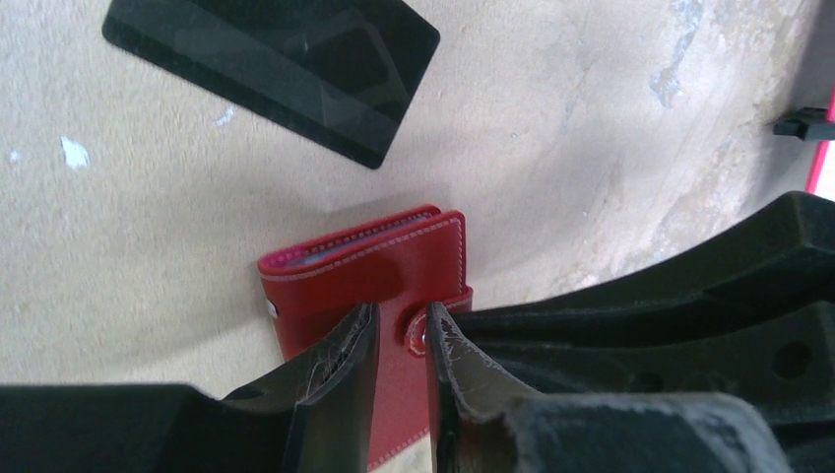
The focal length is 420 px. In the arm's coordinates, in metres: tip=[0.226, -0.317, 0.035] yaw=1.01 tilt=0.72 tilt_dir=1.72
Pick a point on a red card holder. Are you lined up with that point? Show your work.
Red card holder: pixel (390, 261)
Spot straight below the gripper: (386, 298)
Gap right in the picture ≈ 0.001 m
Gap up in the picture ≈ 0.015 m
Picture right, in the arm's axes = (cos(yaw), sin(yaw)) = (cos(1.01), sin(1.01)) = (0.532, 0.847)
Picture up, in the arm's axes = (-sin(yaw), cos(yaw)) = (-0.847, 0.532)
Move = gap right · picture right + gap up · picture up = 0.001 · (0.532, 0.847) + 0.015 · (-0.847, 0.532) = (-0.012, 0.009) m
Goal = tip + move = (0.226, -0.317) + (-0.012, 0.009) = (0.214, -0.308) m
Distance to move = √((-0.012)² + 0.009²) = 0.015 m
Lined up (within 0.02 m)? 0.015 < 0.02, so yes
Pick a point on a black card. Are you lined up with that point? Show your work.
Black card: pixel (314, 61)
Spot straight below the gripper: (386, 298)
Gap right in the picture ≈ -0.016 m
Gap up in the picture ≈ 0.081 m
Picture right, in the arm's axes = (cos(yaw), sin(yaw)) = (cos(1.01), sin(1.01)) = (0.532, 0.847)
Picture up, in the arm's axes = (-sin(yaw), cos(yaw)) = (-0.847, 0.532)
Move = gap right · picture right + gap up · picture up = -0.016 · (0.532, 0.847) + 0.081 · (-0.847, 0.532) = (-0.077, 0.030) m
Goal = tip + move = (0.226, -0.317) + (-0.077, 0.030) = (0.149, -0.287) m
Distance to move = √((-0.077)² + 0.030²) = 0.083 m
Lined up (within 0.02 m)? 0.083 ≥ 0.02, so no
